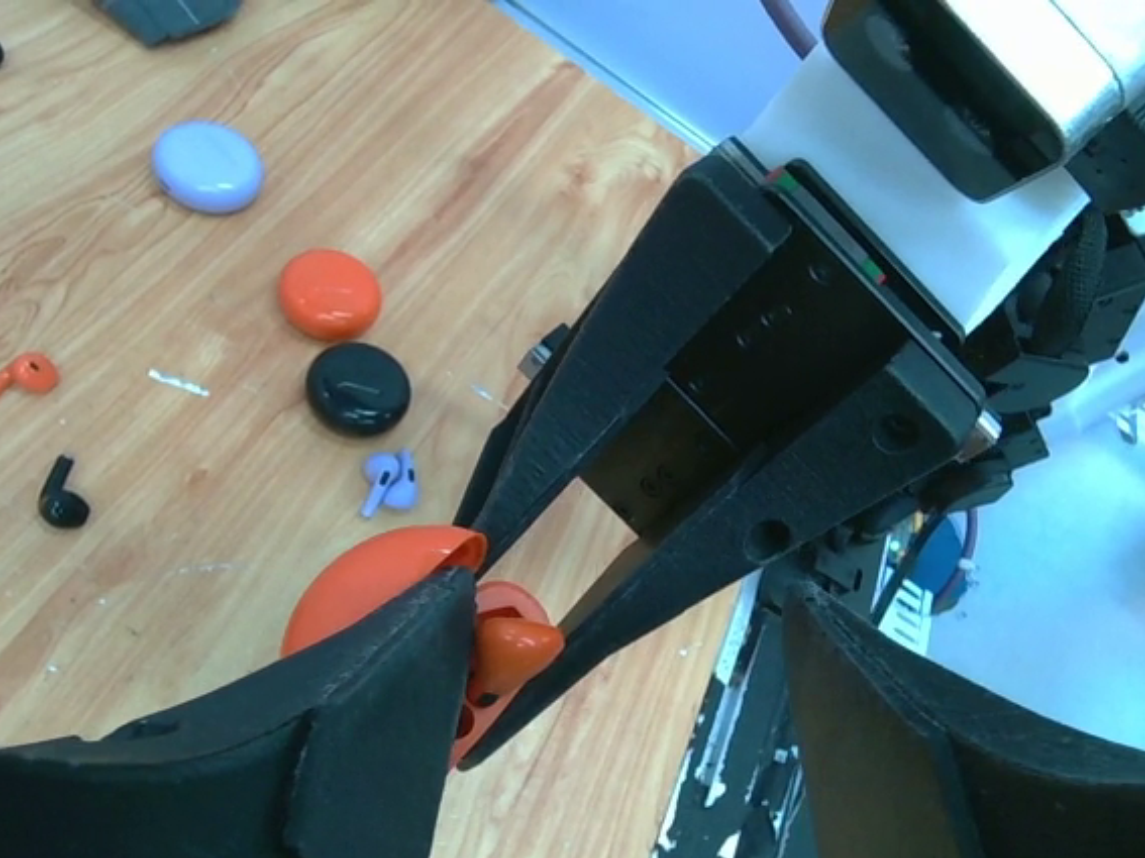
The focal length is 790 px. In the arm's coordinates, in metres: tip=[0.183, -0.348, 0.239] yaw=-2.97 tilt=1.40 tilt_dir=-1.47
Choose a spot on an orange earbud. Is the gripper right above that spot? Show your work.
Orange earbud: pixel (31, 372)
Spot straight below the gripper: (592, 614)
Gap right in the image ~ -0.183 m
Gap up in the image ~ 0.138 m
Image right, in the arm's axes = (cos(yaw), sin(yaw)) = (cos(-2.97), sin(-2.97)) = (-0.985, -0.171)
Image up, in the arm's axes = (-sin(yaw), cos(yaw)) = (0.171, -0.985)
Move = gap right * image right + gap up * image up = -0.183 * (-0.985, -0.171) + 0.138 * (0.171, -0.985) = (0.204, -0.105) m
Goal = tip + move = (0.183, -0.348) + (0.204, -0.105) = (0.387, -0.453) m
Distance to move = sqrt(0.204**2 + (-0.105)**2) = 0.229 m
Lined up (within 0.02 m)? 0.229 >= 0.02, so no
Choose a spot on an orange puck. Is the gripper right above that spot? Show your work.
Orange puck: pixel (332, 297)
Spot straight below the gripper: (592, 614)
Gap right in the image ~ -0.078 m
Gap up in the image ~ 0.211 m
Image right, in the arm's axes = (cos(yaw), sin(yaw)) = (cos(-2.97), sin(-2.97)) = (-0.985, -0.171)
Image up, in the arm's axes = (-sin(yaw), cos(yaw)) = (0.171, -0.985)
Move = gap right * image right + gap up * image up = -0.078 * (-0.985, -0.171) + 0.211 * (0.171, -0.985) = (0.113, -0.194) m
Goal = tip + move = (0.183, -0.348) + (0.113, -0.194) = (0.296, -0.542) m
Distance to move = sqrt(0.113**2 + (-0.194)**2) = 0.225 m
Lined up (within 0.02 m)? 0.225 >= 0.02, so no
